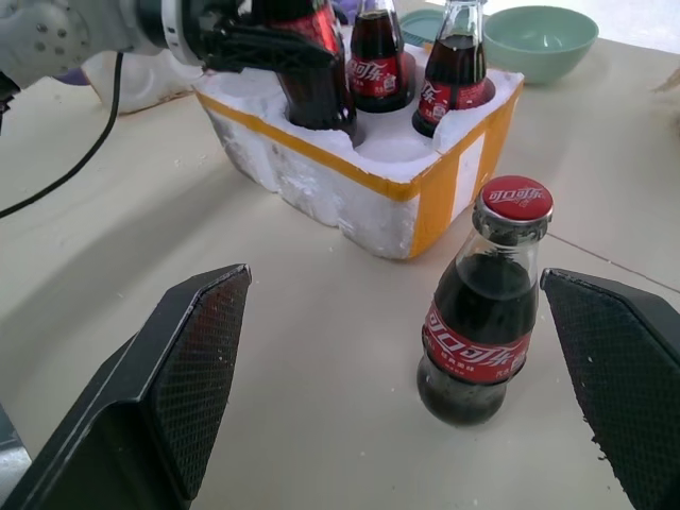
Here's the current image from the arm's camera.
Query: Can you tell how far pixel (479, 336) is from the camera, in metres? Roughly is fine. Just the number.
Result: 0.19
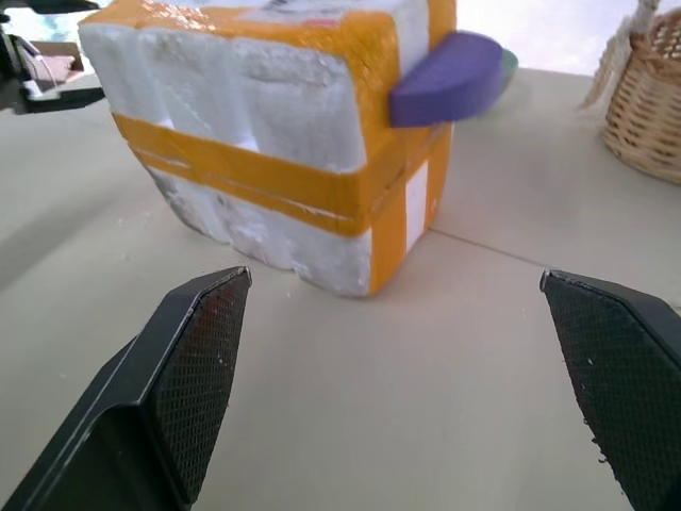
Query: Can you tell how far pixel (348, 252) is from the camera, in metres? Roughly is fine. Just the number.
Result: 0.29
